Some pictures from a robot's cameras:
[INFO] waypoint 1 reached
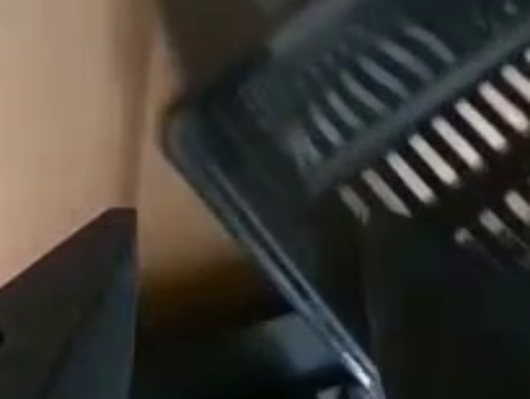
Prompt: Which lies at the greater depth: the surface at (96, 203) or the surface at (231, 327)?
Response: the surface at (231, 327)

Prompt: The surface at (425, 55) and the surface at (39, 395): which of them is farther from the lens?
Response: the surface at (425, 55)

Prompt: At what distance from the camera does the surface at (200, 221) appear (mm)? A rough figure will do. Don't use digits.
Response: one hundred ninety-six millimetres

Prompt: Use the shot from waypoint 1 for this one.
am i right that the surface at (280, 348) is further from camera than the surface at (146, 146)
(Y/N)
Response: Y

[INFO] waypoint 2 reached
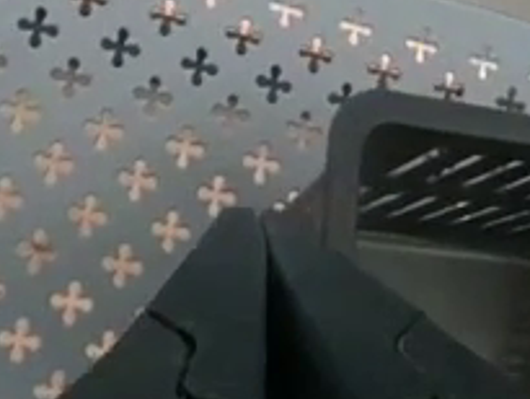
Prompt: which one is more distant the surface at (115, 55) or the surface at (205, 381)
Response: the surface at (115, 55)

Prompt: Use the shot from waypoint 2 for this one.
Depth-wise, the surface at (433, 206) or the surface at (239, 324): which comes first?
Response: the surface at (239, 324)

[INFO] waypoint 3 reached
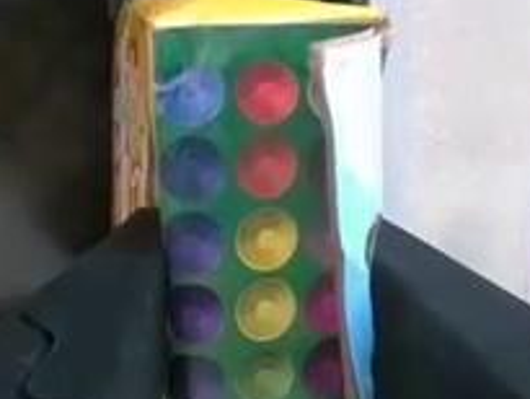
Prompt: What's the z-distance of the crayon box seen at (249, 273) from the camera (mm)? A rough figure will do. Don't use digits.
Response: ninety-five millimetres

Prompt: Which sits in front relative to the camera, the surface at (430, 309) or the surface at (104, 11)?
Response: the surface at (430, 309)

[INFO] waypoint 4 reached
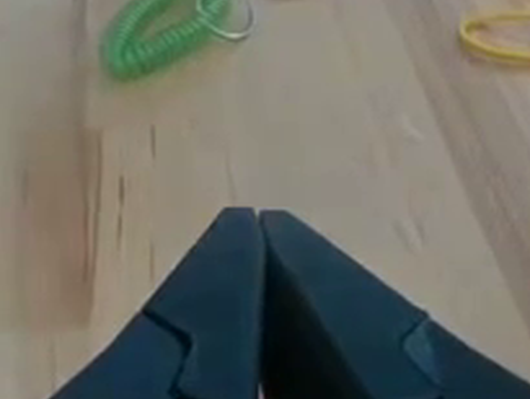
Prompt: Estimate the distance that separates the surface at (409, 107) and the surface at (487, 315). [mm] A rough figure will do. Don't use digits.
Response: eighty millimetres

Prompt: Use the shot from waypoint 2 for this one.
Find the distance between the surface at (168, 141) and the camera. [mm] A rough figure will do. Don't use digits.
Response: one hundred fifty-seven millimetres

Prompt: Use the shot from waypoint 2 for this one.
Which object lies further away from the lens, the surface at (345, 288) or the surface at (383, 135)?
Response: the surface at (383, 135)

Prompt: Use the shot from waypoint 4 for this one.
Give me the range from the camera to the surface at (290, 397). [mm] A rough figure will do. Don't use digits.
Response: eighty-seven millimetres

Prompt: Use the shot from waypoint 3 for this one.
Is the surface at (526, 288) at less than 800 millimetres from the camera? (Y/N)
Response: N

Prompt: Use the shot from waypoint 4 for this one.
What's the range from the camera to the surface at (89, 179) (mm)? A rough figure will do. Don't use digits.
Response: two hundred forty-seven millimetres

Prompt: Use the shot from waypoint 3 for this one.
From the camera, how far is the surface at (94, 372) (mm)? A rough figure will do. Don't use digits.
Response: sixty-six millimetres

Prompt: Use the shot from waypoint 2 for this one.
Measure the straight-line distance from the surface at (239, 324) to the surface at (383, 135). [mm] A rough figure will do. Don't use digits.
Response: fifty-six millimetres

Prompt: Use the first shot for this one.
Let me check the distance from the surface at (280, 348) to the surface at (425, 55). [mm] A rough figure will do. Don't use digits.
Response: seventy-seven millimetres

